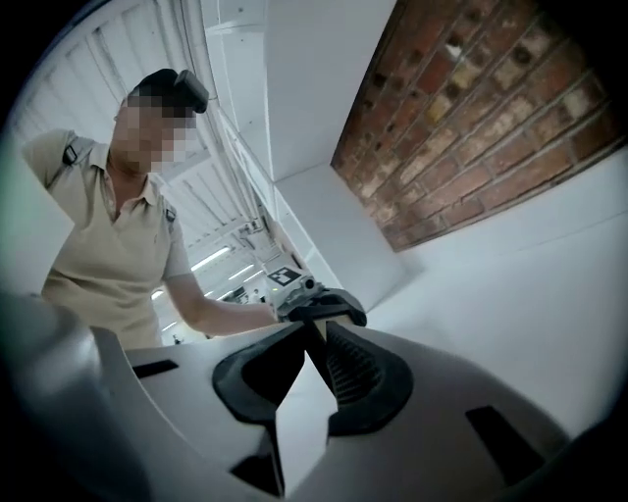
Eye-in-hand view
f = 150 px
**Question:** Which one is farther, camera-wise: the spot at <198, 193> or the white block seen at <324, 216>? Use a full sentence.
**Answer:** Of the two, the spot at <198, 193> and the white block seen at <324, 216>, the farther is the spot at <198, 193>.

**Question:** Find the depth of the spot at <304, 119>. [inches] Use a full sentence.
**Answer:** The range from the camera to the spot at <304, 119> is 11.1 in.

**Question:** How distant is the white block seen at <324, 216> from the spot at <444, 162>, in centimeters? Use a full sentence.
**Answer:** Taking depth into account, the spot at <444, 162> and the white block seen at <324, 216> are 36.5 cm apart.

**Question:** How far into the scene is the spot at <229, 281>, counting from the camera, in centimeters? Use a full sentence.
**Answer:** From the viewpoint of this photo, the spot at <229, 281> is 441.9 cm away.

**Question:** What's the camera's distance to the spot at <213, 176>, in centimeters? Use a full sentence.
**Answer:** The distance from the camera to the spot at <213, 176> is 184.5 cm.

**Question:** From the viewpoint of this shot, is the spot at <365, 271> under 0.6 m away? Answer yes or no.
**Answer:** Yes

